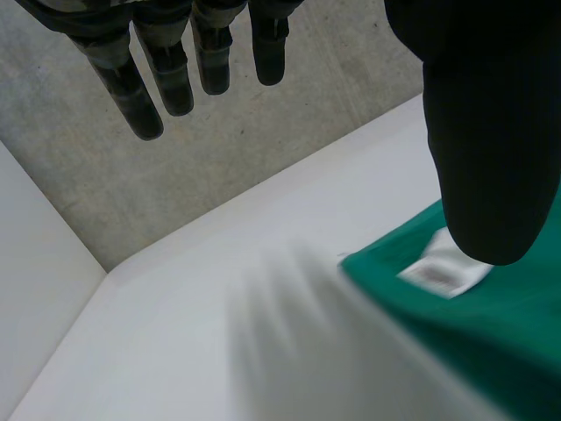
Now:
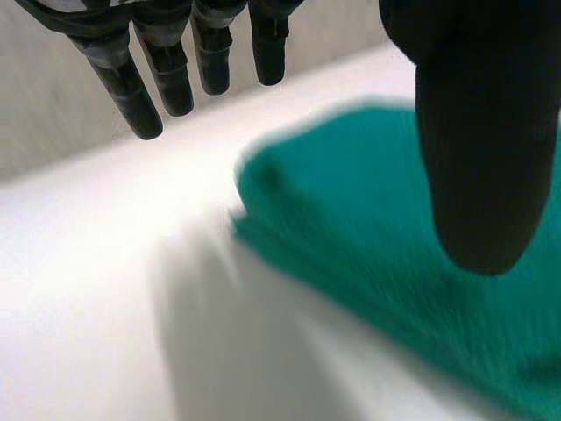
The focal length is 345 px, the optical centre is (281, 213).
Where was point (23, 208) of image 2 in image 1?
[240, 228]
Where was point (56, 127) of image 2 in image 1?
[244, 163]
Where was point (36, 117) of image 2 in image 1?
[229, 157]
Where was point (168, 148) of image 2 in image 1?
[353, 161]
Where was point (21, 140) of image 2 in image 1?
[219, 178]
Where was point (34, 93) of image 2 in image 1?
[228, 136]
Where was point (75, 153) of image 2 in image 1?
[259, 183]
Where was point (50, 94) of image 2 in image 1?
[239, 135]
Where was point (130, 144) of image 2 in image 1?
[309, 166]
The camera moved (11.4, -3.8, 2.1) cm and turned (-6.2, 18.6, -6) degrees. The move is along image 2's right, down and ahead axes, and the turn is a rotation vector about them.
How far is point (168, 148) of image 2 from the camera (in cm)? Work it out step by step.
In image 1: (353, 161)
Lens distortion: small
Corrected for the turn = (353, 161) rotated by (6.2, -18.6, 6) degrees = (247, 125)
Shift in x = 247 - 168 = 79 px
Pixels from centre = 247 - 281 = -34 px
Depth = (focal length * move right - pixels from centre * move ahead) / shift = (345 * 11.4 - (-34) * 2.1) / 79 = (3933 - (-71.4)) / 79 = 4004.4 / 79 = 50.7 cm
